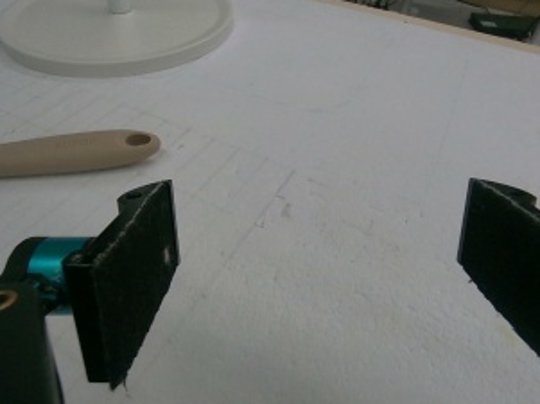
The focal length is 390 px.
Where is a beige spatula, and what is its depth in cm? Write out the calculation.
Position in the image: (110, 148)
Opposite edges: (26, 140), (30, 174)
Size in pixels = sqrt((30 - 26)^2 + (174 - 140)^2) = 34 px
True size ≈ 1.9 cm
Depth = focal length * true size / size in pixels = 390 * 1.9 / 34 = 21.8 cm
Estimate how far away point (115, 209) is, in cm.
20.7
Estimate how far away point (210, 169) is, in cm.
23.1
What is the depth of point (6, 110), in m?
0.27
